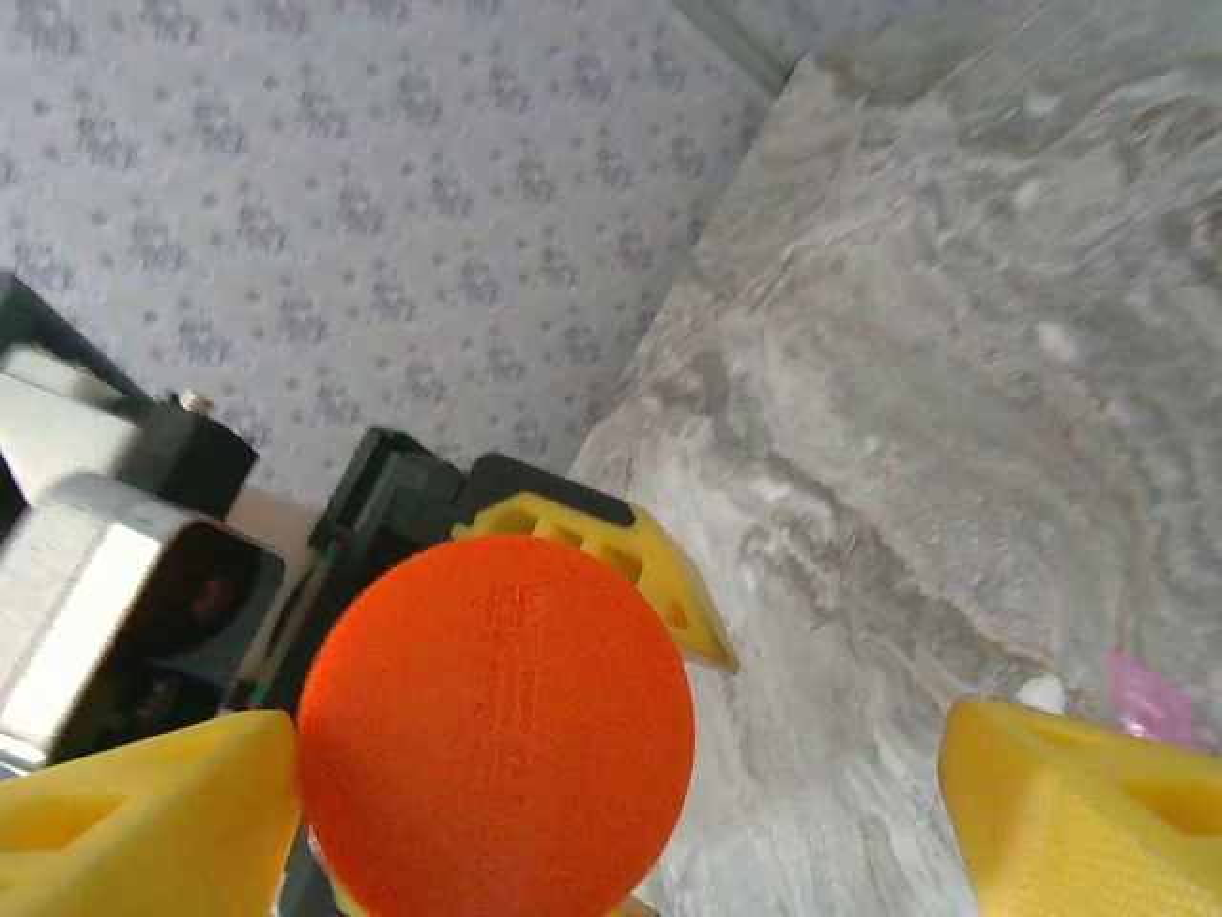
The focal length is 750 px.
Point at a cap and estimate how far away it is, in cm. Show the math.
Location: (499, 726)
Edge pixels: (296, 725), (694, 725)
Apparent size = 694 - 296 = 398 px
Real size ≈ 4.9 cm
Depth = focal length * real size / apparent size = 750 * 4.9 / 398 = 9.2 cm
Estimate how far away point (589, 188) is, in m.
0.77
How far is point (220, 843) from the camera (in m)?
0.08
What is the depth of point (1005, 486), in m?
0.37
